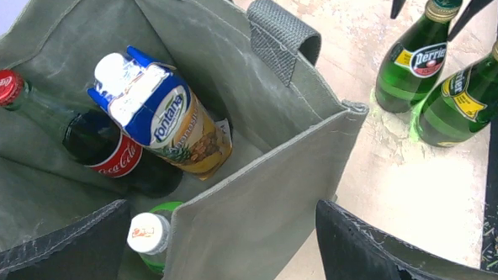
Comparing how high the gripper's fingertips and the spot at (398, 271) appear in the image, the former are higher.
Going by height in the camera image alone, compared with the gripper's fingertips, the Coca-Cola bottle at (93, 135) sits higher.
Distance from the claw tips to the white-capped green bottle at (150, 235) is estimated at 11.9 cm.
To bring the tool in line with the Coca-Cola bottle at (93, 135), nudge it left.
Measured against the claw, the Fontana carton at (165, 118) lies left.
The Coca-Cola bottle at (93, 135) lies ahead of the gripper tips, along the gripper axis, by 14.6 cm.
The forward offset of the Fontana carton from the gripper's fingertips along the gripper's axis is 14.9 cm.
